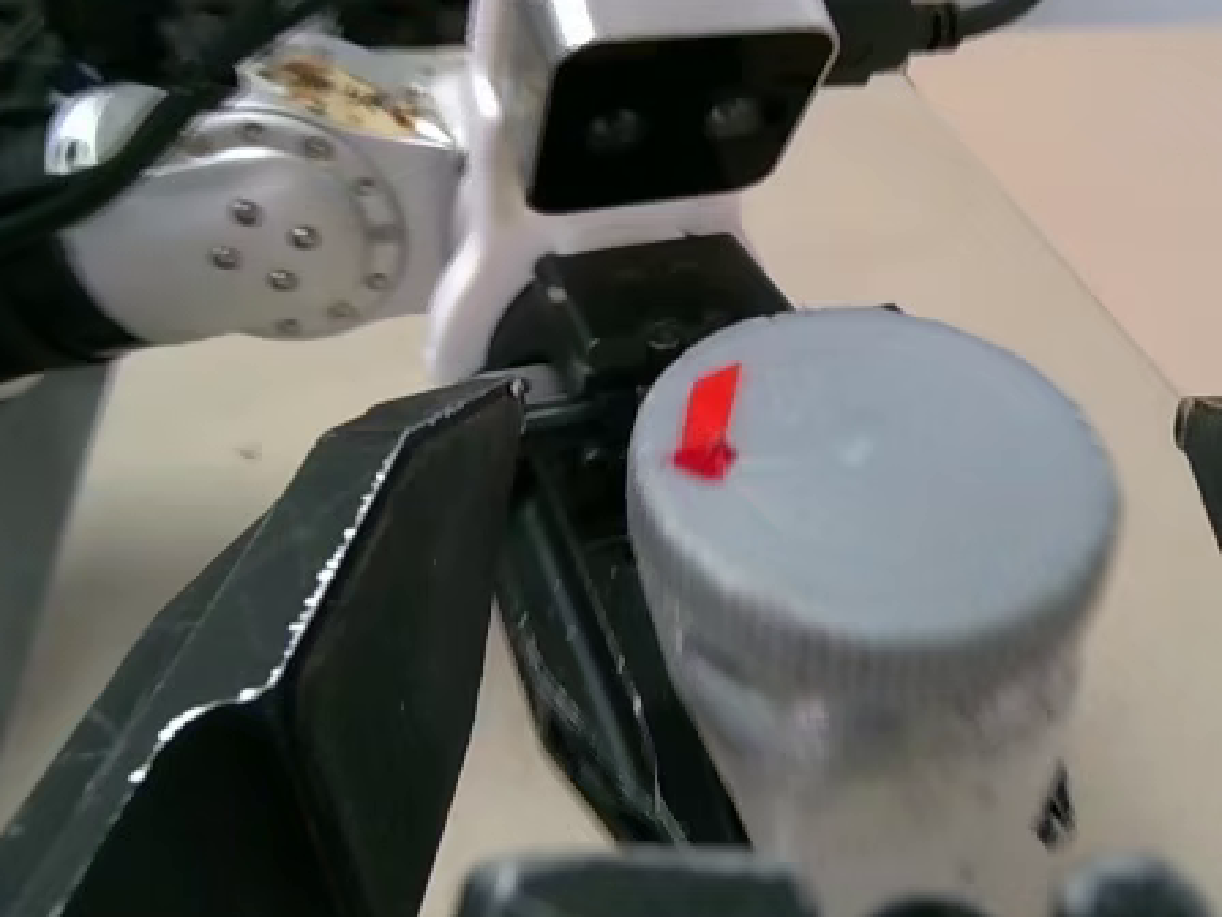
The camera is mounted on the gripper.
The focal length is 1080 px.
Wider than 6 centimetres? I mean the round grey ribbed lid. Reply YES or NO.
NO
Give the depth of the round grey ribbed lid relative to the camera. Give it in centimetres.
9.5
